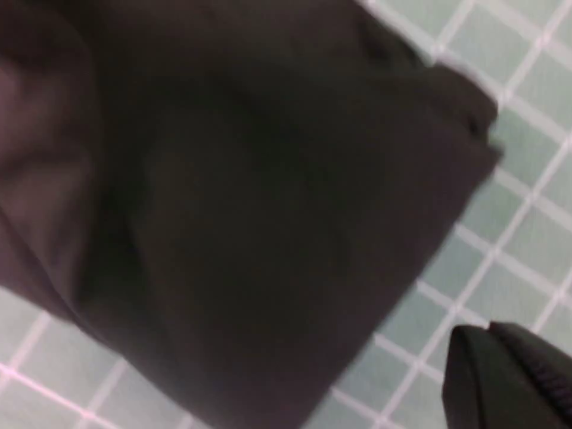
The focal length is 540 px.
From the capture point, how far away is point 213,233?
27.2 centimetres

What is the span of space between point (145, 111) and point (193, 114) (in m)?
0.023

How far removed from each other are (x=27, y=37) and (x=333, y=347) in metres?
0.214

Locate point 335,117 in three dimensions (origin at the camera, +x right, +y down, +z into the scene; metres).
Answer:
(0.025, -0.049, 0.275)

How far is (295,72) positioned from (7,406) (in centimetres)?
22.8

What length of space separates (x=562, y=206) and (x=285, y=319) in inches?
6.75

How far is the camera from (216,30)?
26.8 cm

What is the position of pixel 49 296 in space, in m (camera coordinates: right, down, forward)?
(-0.119, 0.041, 0.274)

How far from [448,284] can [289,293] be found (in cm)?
9.4

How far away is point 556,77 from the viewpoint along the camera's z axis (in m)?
0.303

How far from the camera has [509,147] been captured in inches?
11.90

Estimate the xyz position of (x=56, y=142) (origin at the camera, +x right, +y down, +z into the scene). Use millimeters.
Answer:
(-107, -34, 256)

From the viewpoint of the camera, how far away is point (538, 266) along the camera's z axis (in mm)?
311

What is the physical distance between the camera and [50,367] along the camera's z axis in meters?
0.284

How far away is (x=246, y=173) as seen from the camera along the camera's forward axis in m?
0.273

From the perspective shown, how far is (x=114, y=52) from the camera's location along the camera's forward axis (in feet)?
0.856

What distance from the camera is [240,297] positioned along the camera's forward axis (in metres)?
0.278

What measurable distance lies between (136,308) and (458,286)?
0.177 metres
